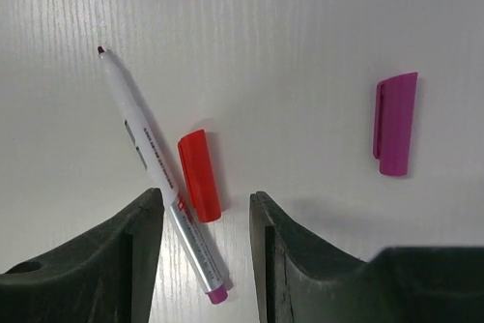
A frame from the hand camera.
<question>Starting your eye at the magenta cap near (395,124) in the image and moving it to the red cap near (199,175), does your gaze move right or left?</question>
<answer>Left.</answer>
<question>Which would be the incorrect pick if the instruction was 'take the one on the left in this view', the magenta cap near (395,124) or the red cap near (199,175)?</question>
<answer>The magenta cap.</answer>
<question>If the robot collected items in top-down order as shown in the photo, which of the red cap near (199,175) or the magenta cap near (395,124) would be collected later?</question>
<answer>The red cap.</answer>
